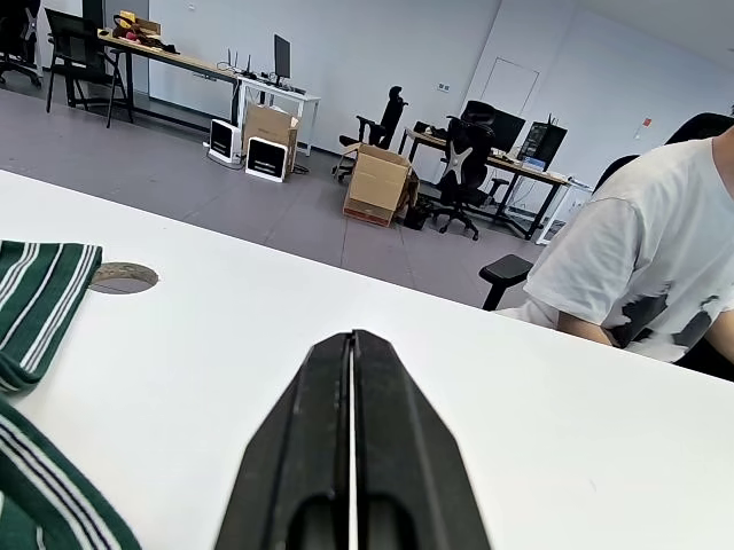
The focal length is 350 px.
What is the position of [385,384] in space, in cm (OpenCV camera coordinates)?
(0.4, 1.7, 6.9)

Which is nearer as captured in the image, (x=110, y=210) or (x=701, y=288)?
(x=110, y=210)

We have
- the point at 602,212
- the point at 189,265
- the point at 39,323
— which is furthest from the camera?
the point at 602,212

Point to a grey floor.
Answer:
(139, 159)

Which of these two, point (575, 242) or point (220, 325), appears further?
point (575, 242)

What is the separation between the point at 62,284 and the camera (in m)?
0.258

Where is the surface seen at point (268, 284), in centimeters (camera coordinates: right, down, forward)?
(-9.6, -1.3, 34.3)

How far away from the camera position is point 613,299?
0.625 meters

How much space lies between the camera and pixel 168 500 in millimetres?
170

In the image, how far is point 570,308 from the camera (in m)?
0.636

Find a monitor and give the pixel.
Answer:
(281, 56)

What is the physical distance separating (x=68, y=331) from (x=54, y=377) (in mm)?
42

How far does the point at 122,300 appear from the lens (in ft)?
0.890

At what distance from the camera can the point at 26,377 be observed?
0.638 ft

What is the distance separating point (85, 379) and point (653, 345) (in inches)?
37.15

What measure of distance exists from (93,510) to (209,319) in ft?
0.488

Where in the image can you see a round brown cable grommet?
(125, 277)

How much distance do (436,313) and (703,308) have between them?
0.664m

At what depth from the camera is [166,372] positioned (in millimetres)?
230

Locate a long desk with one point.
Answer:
(150, 52)

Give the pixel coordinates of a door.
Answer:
(507, 86)

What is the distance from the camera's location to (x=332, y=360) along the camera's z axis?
0.262 ft
